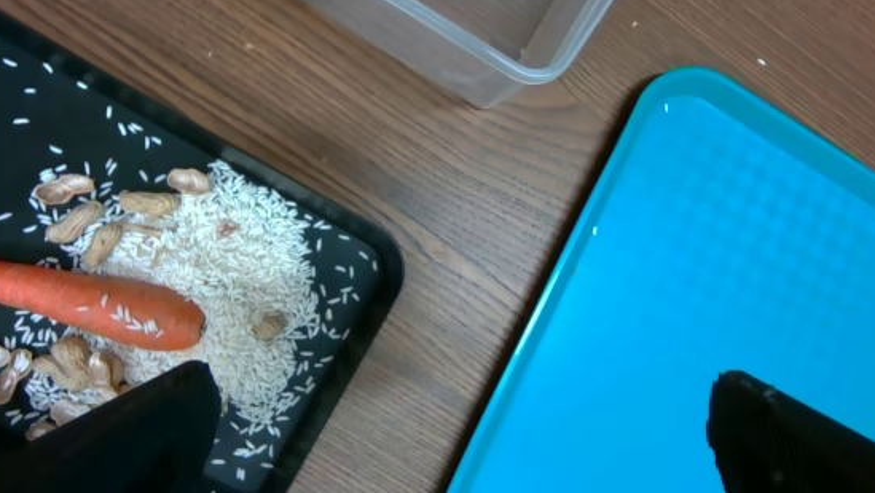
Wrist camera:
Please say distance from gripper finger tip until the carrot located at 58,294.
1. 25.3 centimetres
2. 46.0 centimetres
1

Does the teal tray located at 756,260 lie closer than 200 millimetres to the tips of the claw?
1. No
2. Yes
1

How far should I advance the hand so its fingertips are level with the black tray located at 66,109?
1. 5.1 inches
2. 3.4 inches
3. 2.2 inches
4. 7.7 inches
4

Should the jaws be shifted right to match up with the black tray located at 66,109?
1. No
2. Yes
1

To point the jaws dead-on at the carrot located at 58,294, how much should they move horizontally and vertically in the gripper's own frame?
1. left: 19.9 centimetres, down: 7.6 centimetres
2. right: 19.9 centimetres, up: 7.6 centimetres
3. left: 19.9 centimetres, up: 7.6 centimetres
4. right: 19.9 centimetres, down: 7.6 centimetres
1

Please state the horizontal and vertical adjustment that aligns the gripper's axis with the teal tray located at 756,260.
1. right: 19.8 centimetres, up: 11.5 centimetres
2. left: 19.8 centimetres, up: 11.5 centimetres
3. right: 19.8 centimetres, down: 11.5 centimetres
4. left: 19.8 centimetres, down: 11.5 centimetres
3

